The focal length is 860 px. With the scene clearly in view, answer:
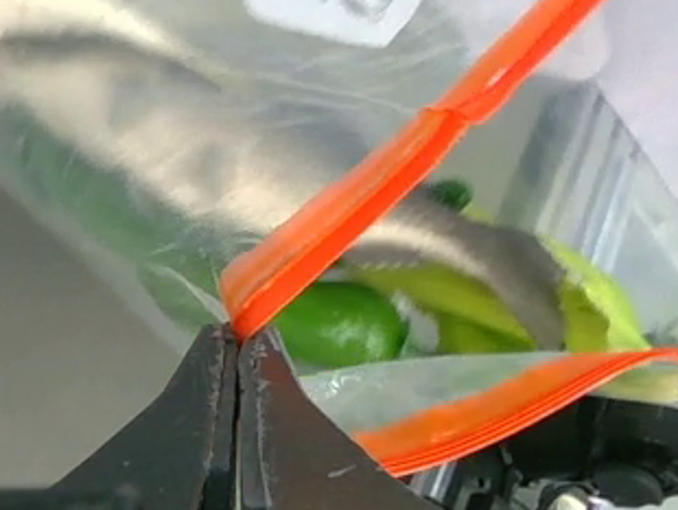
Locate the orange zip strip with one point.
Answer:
[484, 93]

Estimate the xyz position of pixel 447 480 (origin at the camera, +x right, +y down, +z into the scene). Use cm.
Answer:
(6.4, 13.7, 53.4)

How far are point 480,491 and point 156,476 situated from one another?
19.46 inches

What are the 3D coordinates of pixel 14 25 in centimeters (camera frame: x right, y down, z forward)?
(-13.4, -9.5, 33.8)

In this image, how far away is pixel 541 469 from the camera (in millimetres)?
540

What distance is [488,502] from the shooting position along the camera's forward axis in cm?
54.9

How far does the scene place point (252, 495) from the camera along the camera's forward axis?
0.253ft

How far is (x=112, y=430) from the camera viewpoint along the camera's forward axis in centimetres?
38.8

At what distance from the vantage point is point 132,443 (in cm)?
9.1

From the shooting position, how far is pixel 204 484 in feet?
0.26

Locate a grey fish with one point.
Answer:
(158, 128)

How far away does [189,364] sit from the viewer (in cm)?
12.1

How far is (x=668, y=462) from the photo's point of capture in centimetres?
46.9
